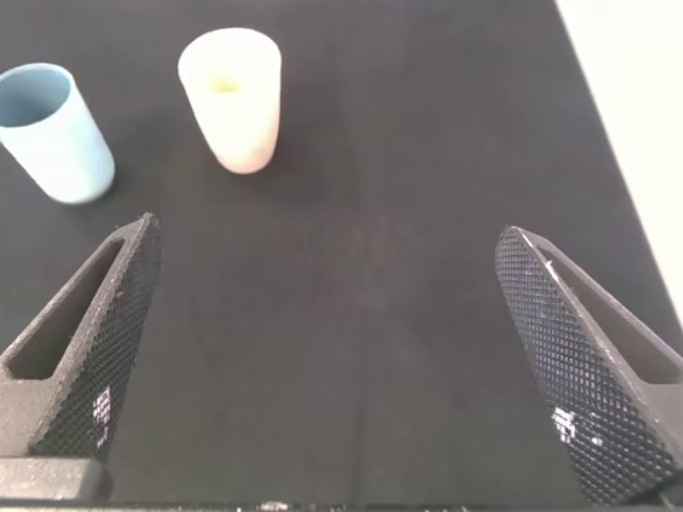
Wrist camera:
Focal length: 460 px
If I'm looking through this camera, how far away is the cream-beige cup seen at [229, 97] (mm)?

334

Guess how far the spot at pixel [167, 169] is from the lens. Use mm.

426

Report the depth value at the spot at pixel [83, 67]. Use mm.

488

Where along the depth axis is the teal-green cup seen at [47, 128], counting from the camera (mm)?

319

What's the distance from my viewpoint to the spot at pixel [356, 381] (mm)?

342

the depth at the spot at pixel [167, 201] (mm)?

409

Estimate the distance from the camera to the spot at pixel [557, 450]. Use mm.

331

How much distance separates the camera from the spot at pixel [17, 115] (mm)?

351

